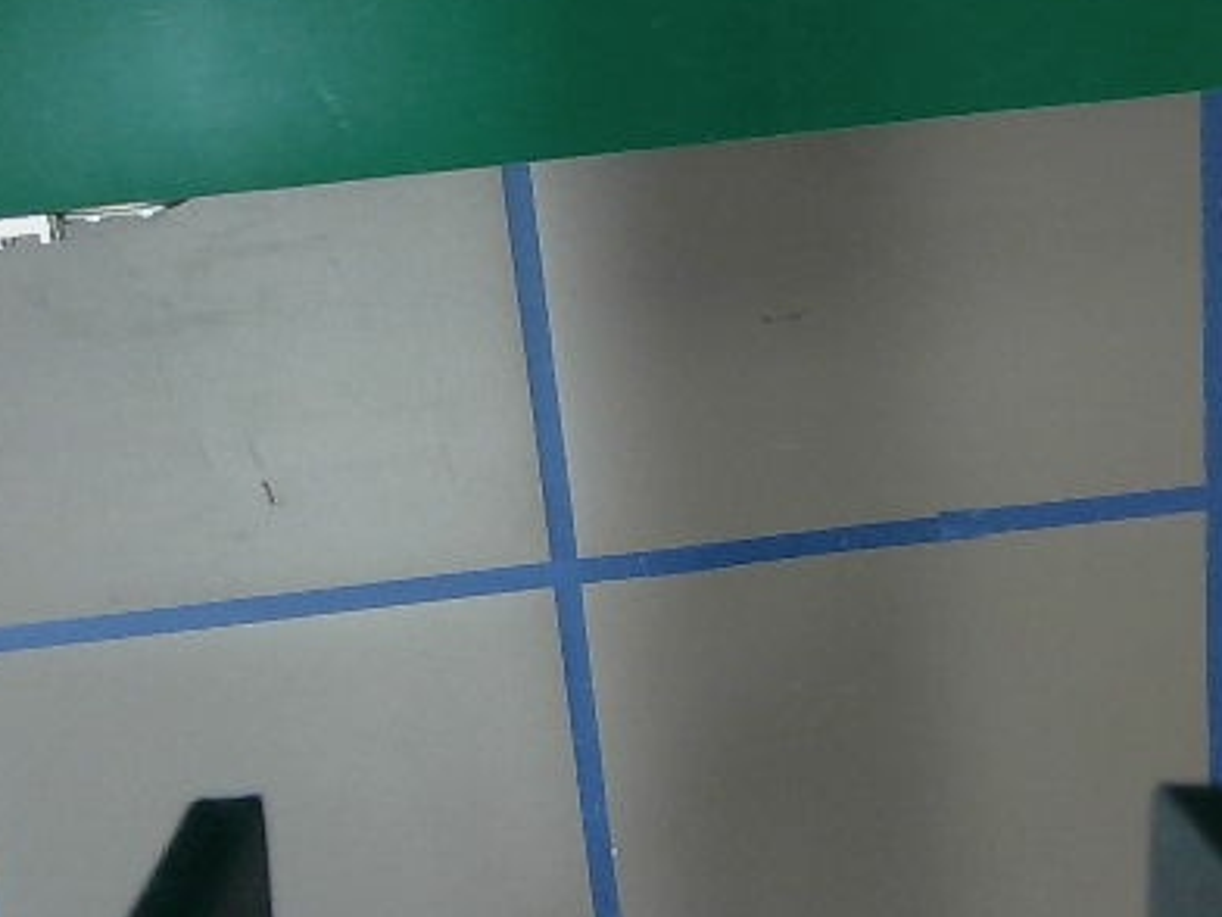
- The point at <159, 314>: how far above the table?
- 0.0 centimeters
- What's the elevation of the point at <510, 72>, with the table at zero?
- 7.1 centimeters
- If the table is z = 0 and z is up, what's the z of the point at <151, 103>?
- 7.1 centimeters
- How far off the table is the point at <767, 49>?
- 7.1 centimeters
